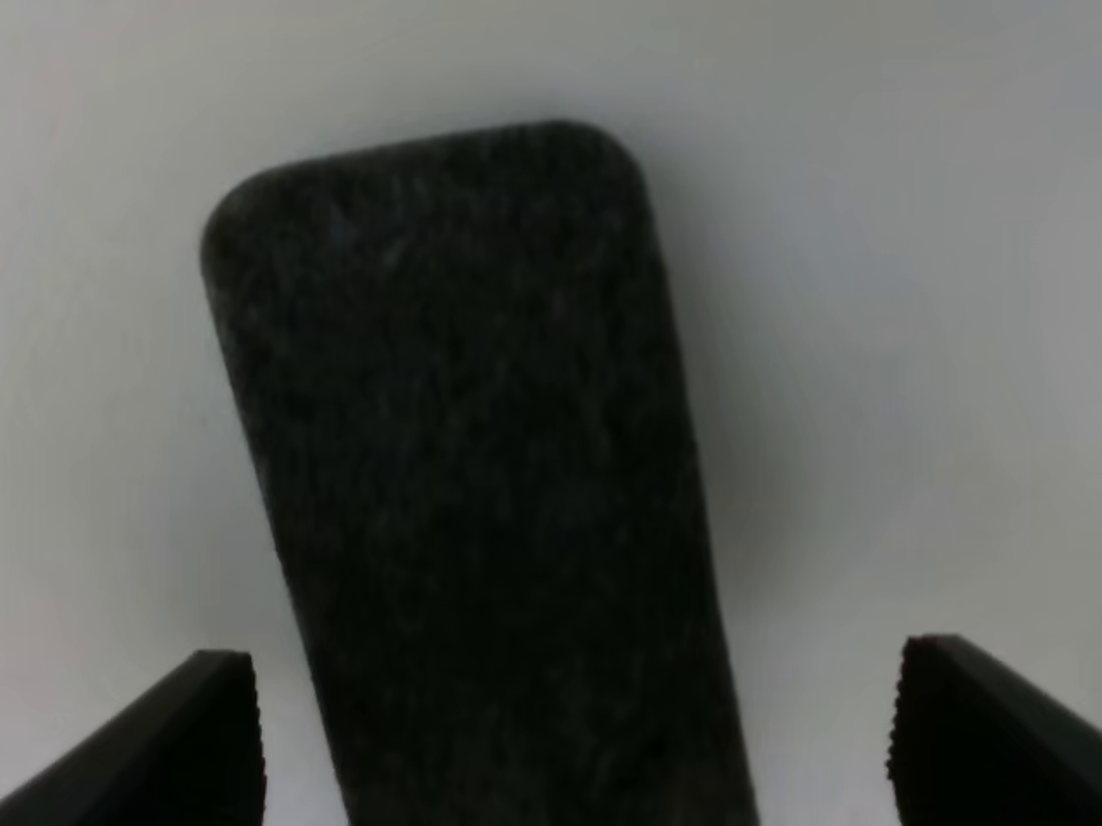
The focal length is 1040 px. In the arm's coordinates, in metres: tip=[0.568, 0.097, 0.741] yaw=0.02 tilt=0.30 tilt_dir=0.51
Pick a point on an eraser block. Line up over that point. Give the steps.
Eraser block: pixel (465, 480)
Where the gripper would land: (589, 673)
Error right in the image ~ -0.014 m
Error up in the image ~ 0.025 m
Image right, in the arm's axes = (cos(yaw), sin(yaw)) = (cos(0.02), sin(0.02)) = (1.000, 0.020)
Image up, in the arm's axes = (-sin(yaw), cos(yaw)) = (-0.020, 1.000)
Move = error right * image right + error up * image up = -0.014 * (1.000, 0.020) + 0.025 * (-0.020, 1.000) = (-0.015, 0.025) m
New position = tip + move = (0.568, 0.097) + (-0.015, 0.025) = (0.553, 0.122) m
Distance to move = sqrt((-0.015)**2 + 0.025**2) = 0.029 m
Lined up already (within 0.02 m)? 0.029 >= 0.02, so no
